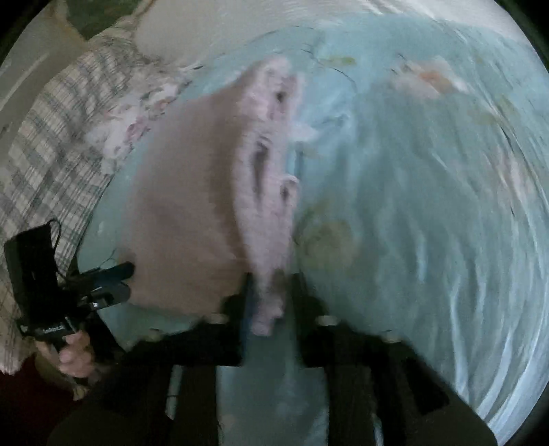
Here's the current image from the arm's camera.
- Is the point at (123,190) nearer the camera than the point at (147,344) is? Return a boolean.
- false
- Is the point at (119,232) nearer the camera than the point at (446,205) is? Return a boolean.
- false
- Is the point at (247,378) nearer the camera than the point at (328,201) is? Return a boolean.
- true
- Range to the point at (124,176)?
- 0.436 m
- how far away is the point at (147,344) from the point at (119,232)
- 0.315 m
